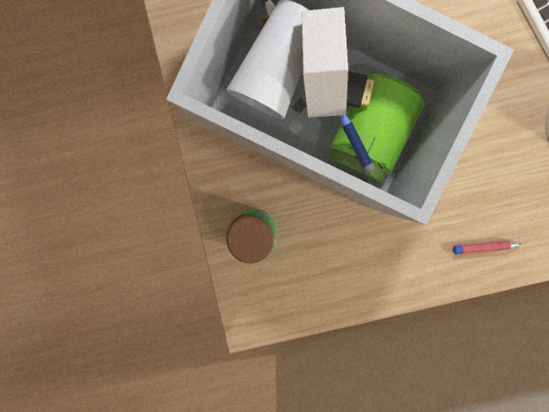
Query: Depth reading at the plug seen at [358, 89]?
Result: Approx. 53.3cm
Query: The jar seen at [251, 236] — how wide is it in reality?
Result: Approx. 5.8cm
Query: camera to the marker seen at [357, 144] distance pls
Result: Approx. 52.3cm
